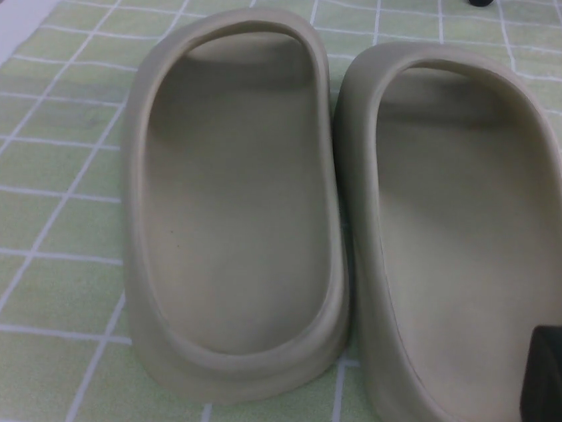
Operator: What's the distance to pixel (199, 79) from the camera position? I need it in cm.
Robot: Depth: 31.8 cm.
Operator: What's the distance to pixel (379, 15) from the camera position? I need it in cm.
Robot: Depth: 45.9 cm.
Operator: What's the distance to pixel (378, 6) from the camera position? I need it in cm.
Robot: Depth: 47.0 cm.
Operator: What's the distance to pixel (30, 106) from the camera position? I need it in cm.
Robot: Depth: 36.1 cm.
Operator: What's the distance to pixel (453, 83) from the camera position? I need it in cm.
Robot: Depth: 30.3 cm.
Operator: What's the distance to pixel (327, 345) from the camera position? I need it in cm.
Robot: Depth: 22.2 cm.
